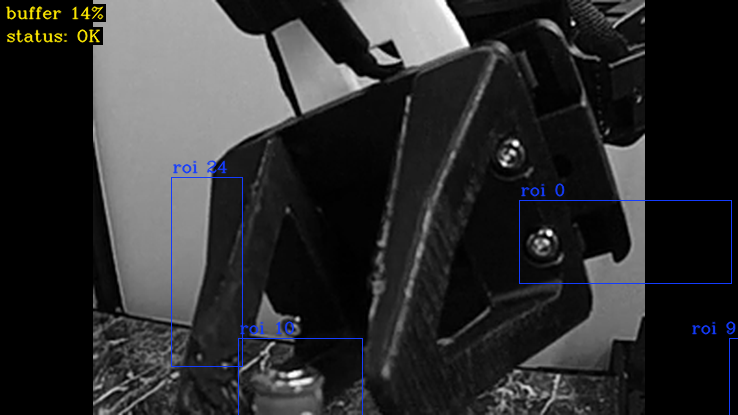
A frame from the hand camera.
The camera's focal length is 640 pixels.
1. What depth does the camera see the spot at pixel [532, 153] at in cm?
13.1 centimeters
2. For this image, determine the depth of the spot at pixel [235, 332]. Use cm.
11.4 centimeters
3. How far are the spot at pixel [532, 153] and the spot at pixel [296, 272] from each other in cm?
6.3 centimeters
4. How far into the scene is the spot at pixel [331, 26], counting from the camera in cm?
15.5 centimeters
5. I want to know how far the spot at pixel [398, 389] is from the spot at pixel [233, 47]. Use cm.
74.3 centimeters
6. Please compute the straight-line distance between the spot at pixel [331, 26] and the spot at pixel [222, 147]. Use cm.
69.2 centimeters
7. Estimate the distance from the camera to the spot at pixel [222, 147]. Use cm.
82.2 centimeters
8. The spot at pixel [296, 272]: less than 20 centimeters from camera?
yes
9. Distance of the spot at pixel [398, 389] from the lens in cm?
8.6 centimeters
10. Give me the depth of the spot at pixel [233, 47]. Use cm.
77.2 centimeters
